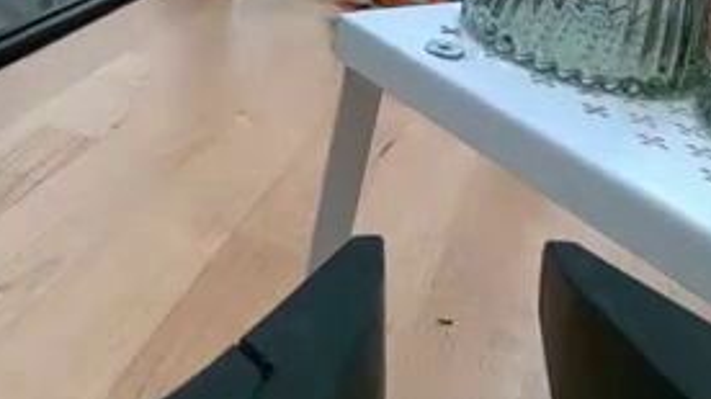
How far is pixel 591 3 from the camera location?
0.613 feet

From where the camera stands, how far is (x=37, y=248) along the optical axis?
0.360m

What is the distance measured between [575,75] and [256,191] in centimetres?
25.7

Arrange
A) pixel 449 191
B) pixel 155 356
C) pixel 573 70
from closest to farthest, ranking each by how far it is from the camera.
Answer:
pixel 573 70
pixel 155 356
pixel 449 191

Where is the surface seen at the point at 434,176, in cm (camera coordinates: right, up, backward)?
(4.5, 1.4, -47.0)

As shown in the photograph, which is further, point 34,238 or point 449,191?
point 449,191

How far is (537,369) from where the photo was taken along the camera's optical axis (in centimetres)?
34.6

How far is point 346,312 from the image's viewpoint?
0.083 metres

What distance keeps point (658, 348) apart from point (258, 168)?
382mm

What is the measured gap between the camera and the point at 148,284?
1.153ft

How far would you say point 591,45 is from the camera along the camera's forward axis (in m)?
0.189

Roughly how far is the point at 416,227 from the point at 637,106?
0.242 metres

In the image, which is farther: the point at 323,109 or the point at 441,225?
the point at 323,109

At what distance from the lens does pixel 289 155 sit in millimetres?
462

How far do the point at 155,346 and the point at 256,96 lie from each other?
0.760 feet

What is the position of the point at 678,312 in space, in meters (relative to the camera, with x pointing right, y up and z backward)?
(0.032, -0.011, -0.081)

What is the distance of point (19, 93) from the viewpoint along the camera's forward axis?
18.59 inches

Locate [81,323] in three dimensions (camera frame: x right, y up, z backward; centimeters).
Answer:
(-10.4, -4.6, -32.6)

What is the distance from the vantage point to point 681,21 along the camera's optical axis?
0.188 meters

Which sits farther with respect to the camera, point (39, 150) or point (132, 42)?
point (132, 42)

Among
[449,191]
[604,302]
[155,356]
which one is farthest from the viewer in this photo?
[449,191]

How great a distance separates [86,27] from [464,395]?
0.386m
